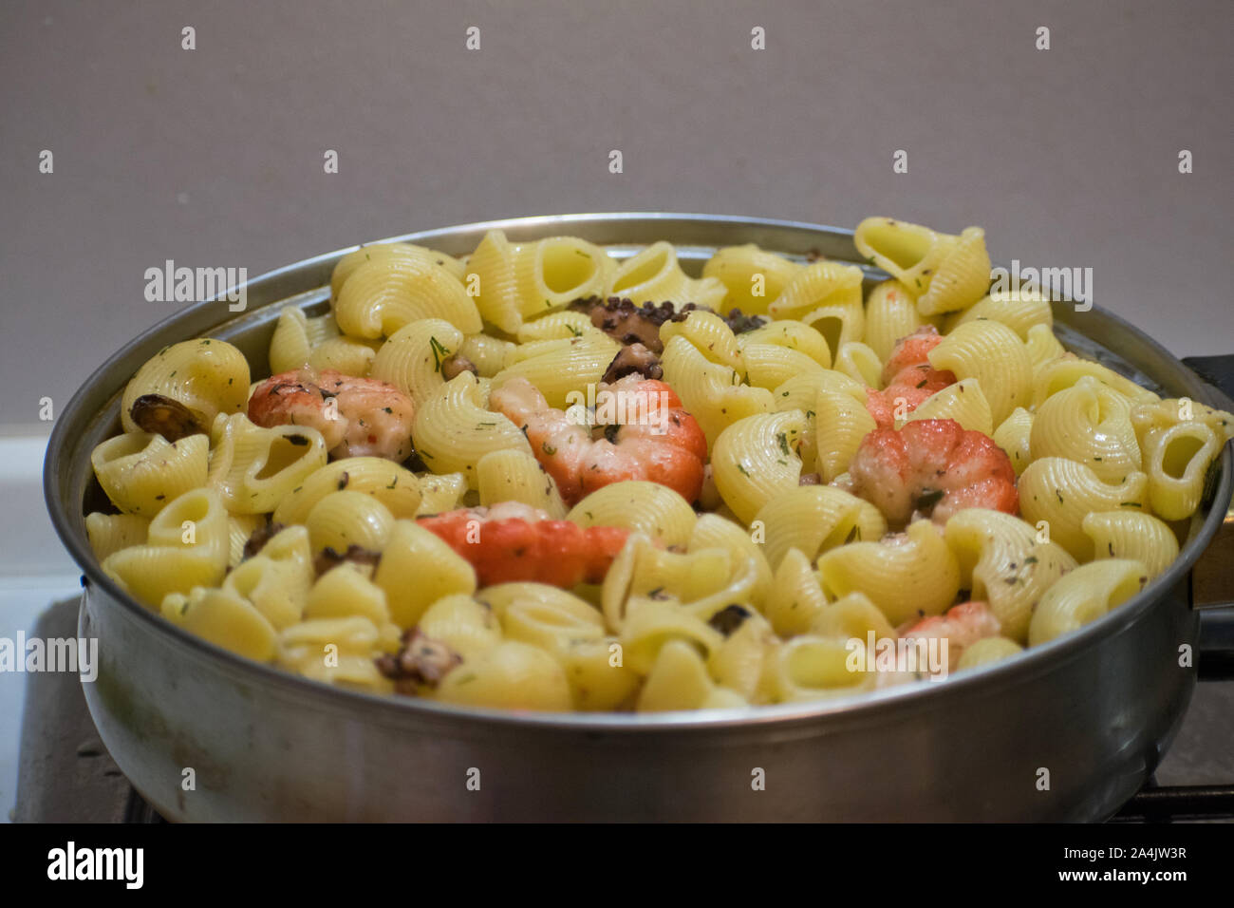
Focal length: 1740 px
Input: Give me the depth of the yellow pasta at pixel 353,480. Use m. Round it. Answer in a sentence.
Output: From the viewpoint of this photo, the yellow pasta at pixel 353,480 is 0.40m away.
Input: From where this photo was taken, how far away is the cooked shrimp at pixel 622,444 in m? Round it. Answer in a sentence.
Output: From the lens, the cooked shrimp at pixel 622,444 is about 0.42m away.
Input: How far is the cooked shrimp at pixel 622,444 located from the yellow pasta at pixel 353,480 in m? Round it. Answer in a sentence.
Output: The straight-line distance between the cooked shrimp at pixel 622,444 and the yellow pasta at pixel 353,480 is 0.06m.
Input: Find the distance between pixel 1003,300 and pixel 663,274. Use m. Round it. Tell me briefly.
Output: Pixel 663,274 lies at a distance from pixel 1003,300 of about 0.09m.
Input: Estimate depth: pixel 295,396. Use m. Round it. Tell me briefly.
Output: Pixel 295,396 has a depth from the camera of 0.42m.
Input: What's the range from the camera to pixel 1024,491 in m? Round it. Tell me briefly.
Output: Along the camera's viewing axis, pixel 1024,491 is 0.41m out.
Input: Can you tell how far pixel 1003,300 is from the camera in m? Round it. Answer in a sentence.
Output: From where the picture was taken, pixel 1003,300 is about 0.47m away.
